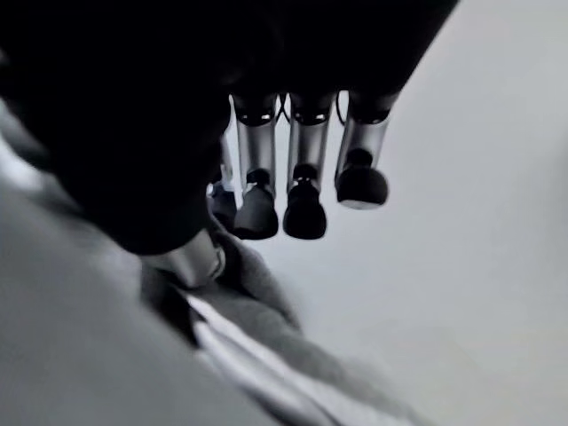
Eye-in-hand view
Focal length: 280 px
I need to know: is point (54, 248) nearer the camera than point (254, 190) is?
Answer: No
